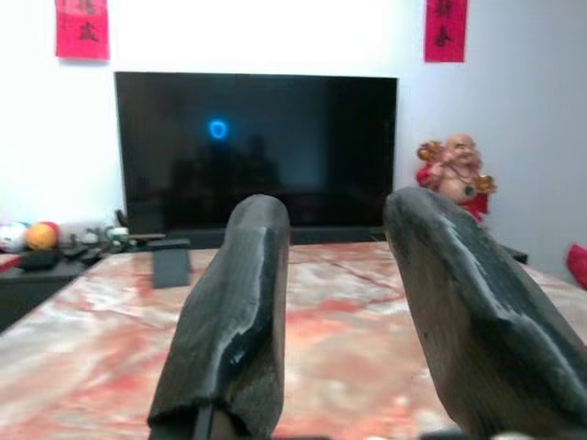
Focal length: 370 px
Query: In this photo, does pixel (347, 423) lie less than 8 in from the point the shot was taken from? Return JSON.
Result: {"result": false}
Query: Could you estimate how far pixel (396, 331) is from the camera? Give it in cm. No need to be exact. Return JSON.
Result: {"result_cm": 51}
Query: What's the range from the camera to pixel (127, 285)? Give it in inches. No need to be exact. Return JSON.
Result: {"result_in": 26}
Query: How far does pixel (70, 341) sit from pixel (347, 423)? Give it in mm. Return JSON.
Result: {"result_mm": 357}
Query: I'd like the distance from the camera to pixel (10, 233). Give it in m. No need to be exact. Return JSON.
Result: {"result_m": 1.45}
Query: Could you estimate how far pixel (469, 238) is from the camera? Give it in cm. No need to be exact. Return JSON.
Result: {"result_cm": 7}
